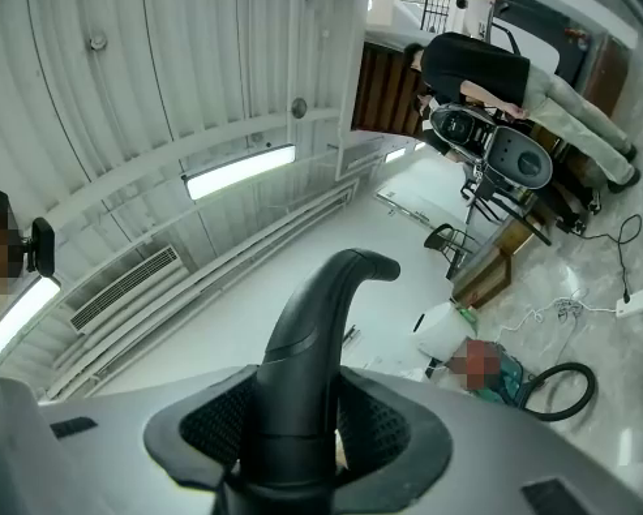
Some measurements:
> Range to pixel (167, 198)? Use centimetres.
About 144 centimetres.
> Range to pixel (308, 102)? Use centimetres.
About 208 centimetres.
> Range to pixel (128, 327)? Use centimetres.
About 131 centimetres.
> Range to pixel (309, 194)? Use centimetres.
About 306 centimetres.
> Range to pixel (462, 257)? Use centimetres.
About 300 centimetres.
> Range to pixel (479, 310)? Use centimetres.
About 198 centimetres.
